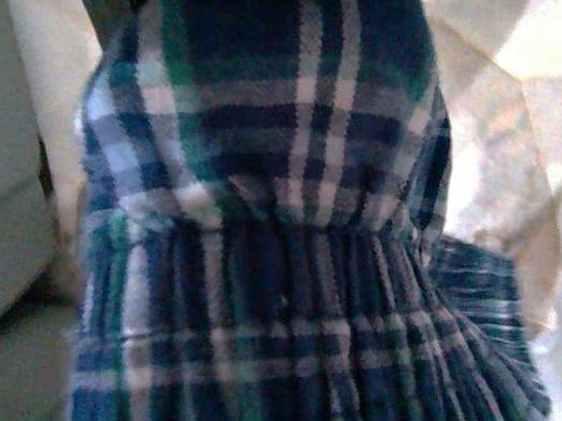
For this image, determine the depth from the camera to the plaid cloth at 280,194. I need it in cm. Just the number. 6.5
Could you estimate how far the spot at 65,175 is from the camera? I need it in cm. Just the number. 81.0
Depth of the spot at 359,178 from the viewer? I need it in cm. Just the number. 6.7
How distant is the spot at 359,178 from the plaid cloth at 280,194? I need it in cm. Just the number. 1.3
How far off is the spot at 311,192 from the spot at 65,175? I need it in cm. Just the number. 84.8
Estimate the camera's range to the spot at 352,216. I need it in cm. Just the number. 7.0
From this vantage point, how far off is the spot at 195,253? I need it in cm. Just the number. 6.5
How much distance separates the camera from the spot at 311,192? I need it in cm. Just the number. 6.6
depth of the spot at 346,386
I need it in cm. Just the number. 6.3
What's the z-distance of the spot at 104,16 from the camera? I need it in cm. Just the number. 6.9
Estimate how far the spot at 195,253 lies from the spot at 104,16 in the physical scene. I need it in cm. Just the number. 4.0
